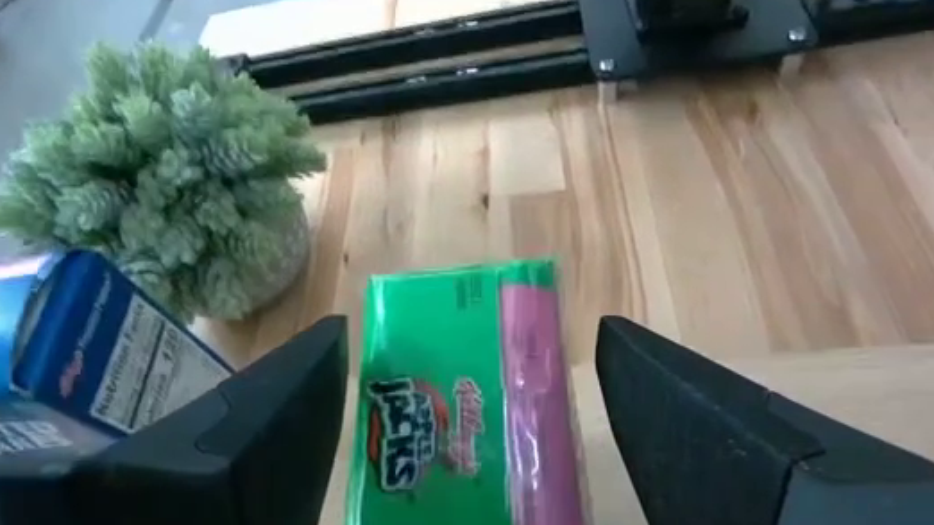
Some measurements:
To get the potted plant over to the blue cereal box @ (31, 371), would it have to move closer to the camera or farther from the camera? Closer
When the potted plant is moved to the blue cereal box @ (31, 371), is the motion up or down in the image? Down
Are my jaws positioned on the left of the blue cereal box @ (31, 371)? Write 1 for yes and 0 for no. 0
